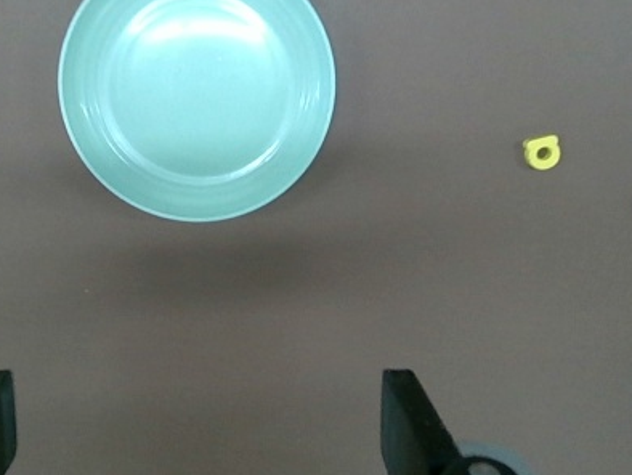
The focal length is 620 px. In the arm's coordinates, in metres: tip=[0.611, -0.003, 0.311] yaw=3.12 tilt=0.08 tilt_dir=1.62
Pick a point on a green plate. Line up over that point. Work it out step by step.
Green plate: pixel (196, 82)
Going straight down, the gripper lands at: (223, 160)
Error right in the image ≈ -0.018 m
Error up in the image ≈ 0.059 m
Image right, in the arm's axes = (cos(yaw), sin(yaw)) = (cos(3.12), sin(3.12)) = (-1.000, 0.022)
Image up, in the arm's axes = (-sin(yaw), cos(yaw)) = (-0.022, -1.000)
Move = error right * image right + error up * image up = -0.018 * (-1.000, 0.022) + 0.059 * (-0.022, -1.000) = (0.017, -0.059) m
New position = tip + move = (0.611, -0.003) + (0.017, -0.059) = (0.628, -0.062) m
Distance to move = sqrt(0.017^2 + (-0.059)^2) = 0.061 m
Lined up before the move (within 0.02 m)? 0.061 >= 0.02, so no
